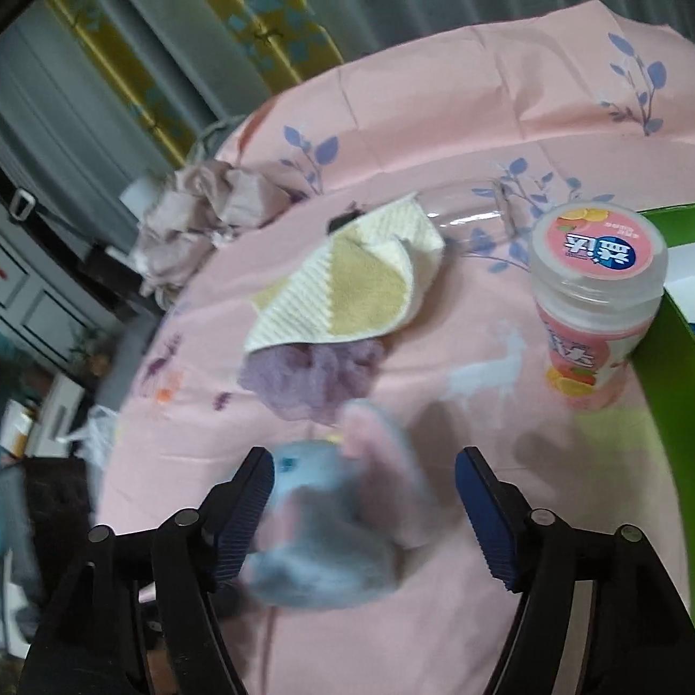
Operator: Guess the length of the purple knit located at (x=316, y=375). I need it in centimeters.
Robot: Estimated 9.5 centimeters.
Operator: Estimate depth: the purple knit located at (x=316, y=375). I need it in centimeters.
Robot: Looks like 20.9 centimeters.
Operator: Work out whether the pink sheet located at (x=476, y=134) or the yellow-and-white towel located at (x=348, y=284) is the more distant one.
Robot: Looks like the pink sheet.
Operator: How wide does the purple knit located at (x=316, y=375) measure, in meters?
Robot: Roughly 0.053 meters.
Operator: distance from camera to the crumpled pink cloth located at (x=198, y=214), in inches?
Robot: 19.9 inches or so.
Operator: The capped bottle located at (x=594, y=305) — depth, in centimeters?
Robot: Roughly 9.7 centimeters from the viewpoint.
